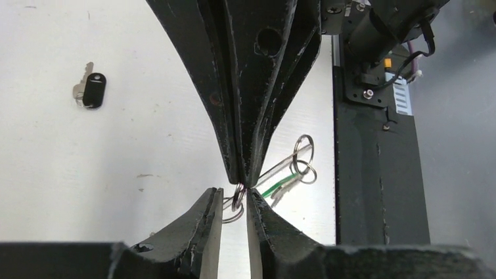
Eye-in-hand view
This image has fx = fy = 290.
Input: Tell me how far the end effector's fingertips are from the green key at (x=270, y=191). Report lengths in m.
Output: My estimate: 0.201 meters.
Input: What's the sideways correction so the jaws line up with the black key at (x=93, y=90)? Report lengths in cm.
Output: I'd say 16.8 centimeters to the left.
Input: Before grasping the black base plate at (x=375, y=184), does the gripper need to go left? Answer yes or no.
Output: no
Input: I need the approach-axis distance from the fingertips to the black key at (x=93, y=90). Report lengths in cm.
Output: Estimated 19.5 centimeters.
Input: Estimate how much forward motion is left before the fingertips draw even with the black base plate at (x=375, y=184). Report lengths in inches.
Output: About 5.4 inches, forward only.
